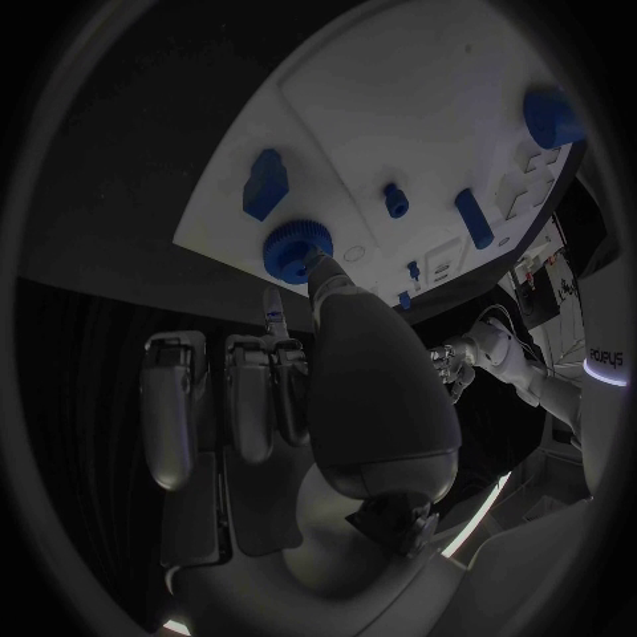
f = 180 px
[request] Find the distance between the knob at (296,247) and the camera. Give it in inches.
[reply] 5.1 inches
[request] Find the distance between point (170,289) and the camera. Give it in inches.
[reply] 6.2 inches
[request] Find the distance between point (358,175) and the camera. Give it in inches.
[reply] 3.4 inches
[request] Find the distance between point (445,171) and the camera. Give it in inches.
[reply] 3.3 inches
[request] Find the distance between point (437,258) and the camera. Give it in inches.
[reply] 7.9 inches
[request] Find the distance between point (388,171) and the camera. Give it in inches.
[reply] 3.3 inches
